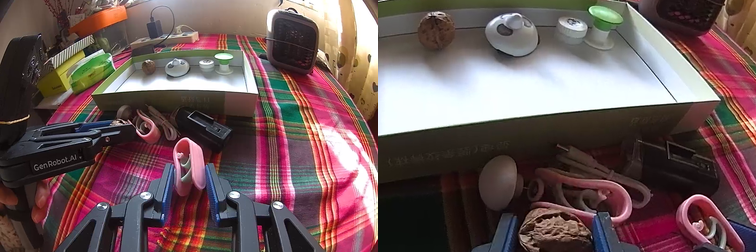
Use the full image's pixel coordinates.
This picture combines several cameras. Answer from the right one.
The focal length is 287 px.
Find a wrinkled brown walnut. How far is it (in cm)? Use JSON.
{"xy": [554, 240], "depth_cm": 10.2}
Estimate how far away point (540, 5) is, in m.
0.229
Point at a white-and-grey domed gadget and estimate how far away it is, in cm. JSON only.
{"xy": [511, 35], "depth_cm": 20.3}
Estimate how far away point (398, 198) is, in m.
0.125
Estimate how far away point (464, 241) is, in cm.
12.3
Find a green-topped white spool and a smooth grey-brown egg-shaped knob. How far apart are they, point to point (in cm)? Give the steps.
Green-topped white spool: pixel (604, 25), depth ≈ 23.4 cm
Smooth grey-brown egg-shaped knob: pixel (498, 181), depth ≈ 12.3 cm
Difference across the image ≈ 14.0 cm
Depth difference = 23.4 - 12.3 = 11.1 cm
Distance = √(difference across the image² + depth difference²) = √(14.0² + 11.1²) = 17.9 cm
